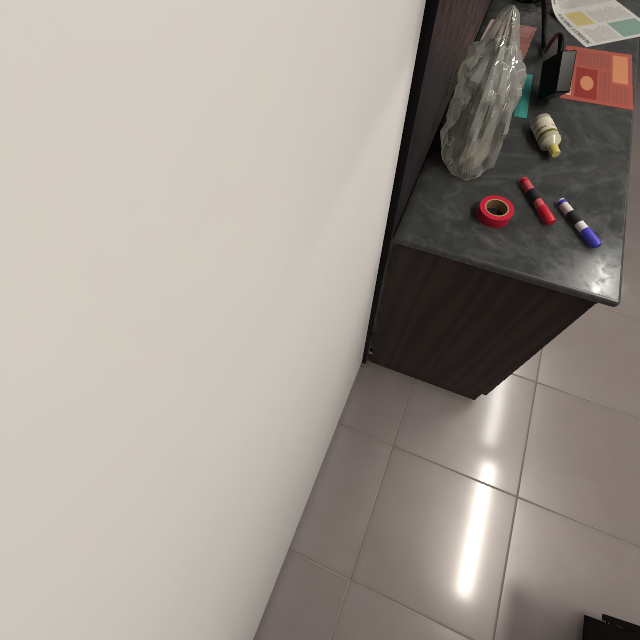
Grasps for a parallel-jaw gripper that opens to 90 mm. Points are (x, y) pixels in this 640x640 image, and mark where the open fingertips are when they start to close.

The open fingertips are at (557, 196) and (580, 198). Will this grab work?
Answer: No

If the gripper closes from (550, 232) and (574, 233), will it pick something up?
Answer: No

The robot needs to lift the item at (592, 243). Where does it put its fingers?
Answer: [[564, 227], [582, 216]]

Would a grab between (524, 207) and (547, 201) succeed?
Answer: Yes

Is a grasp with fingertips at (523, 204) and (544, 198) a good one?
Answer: Yes

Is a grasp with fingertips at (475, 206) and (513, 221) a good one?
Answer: Yes

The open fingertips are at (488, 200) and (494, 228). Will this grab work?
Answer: Yes

